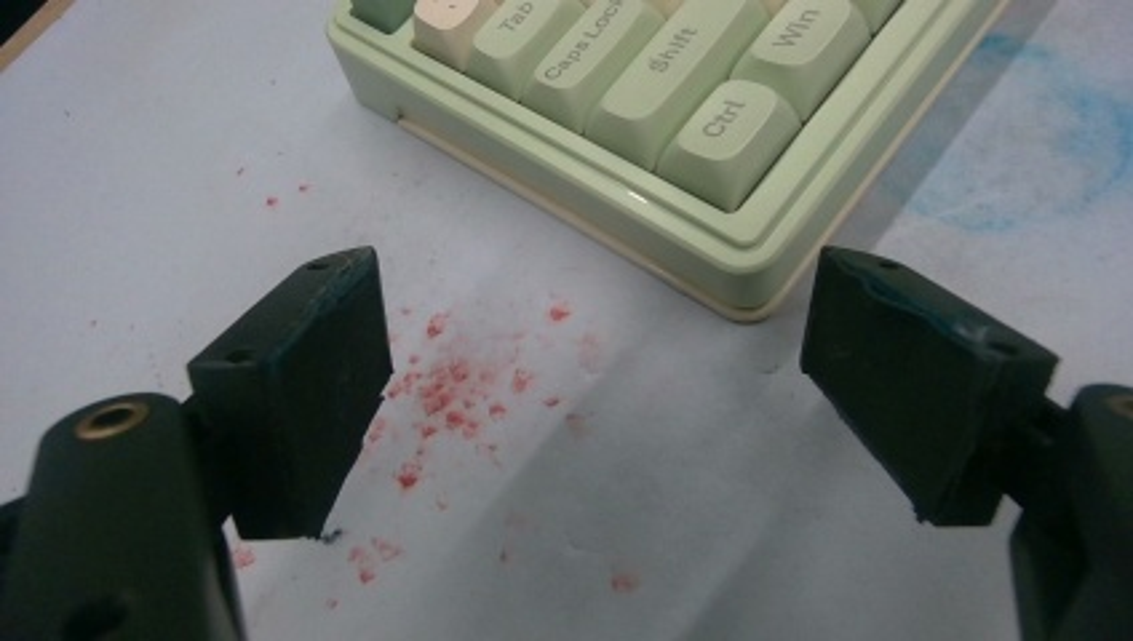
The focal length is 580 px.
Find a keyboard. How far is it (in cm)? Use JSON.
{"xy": [693, 124], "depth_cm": 10.8}
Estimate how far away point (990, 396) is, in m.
0.068
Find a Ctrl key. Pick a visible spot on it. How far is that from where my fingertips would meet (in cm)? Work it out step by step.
Where the fingertips would meet: pixel (592, 296), depth ≈ 10.8 cm
Ctrl key: pixel (730, 142), depth ≈ 10.3 cm
Ahead = object depth - fingertip depth = 10.3 - 10.8 = -0.5 cm
Right of the fingertips ≈ 2.4 cm
Down from the fingertips ≈ -2.7 cm
Total distance = √(ahead² + right² + down²) = √((-0.5)² + 2.4² + (-2.7)²) = 3.6 cm
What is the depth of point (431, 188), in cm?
16.3
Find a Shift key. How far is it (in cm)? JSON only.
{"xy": [685, 60], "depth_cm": 11.3}
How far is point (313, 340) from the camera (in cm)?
7.9
